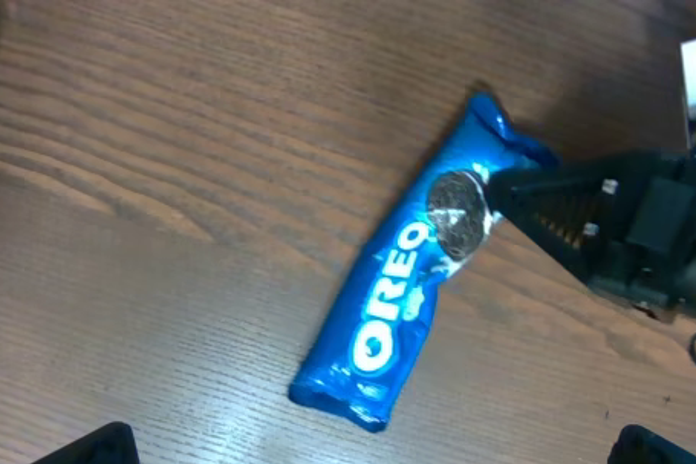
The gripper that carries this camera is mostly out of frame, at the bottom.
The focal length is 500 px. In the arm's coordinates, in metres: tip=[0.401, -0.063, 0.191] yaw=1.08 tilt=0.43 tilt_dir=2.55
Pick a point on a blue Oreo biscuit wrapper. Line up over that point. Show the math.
Blue Oreo biscuit wrapper: pixel (358, 365)
Going straight down, the gripper lands at: (354, 329)
Offset right in the picture ≈ 0.003 m
Offset up in the picture ≈ -0.020 m
Picture right, in the arm's axes = (cos(yaw), sin(yaw)) = (cos(1.08), sin(1.08)) = (0.471, 0.882)
Picture up, in the arm's axes = (-sin(yaw), cos(yaw)) = (-0.882, 0.471)
Move = offset right × picture right + offset up × picture up = 0.003 × (0.471, 0.882) + (-0.020) × (-0.882, 0.471) = (0.019, -0.007) m
Target = tip + move = (0.401, -0.063) + (0.019, -0.007) = (0.420, -0.070) m
Length of the move = √(0.019² + (-0.007)²) = 0.02025 m
Lined up before the move (within 0.02 m)? 0.02025 ≥ 0.02, so no
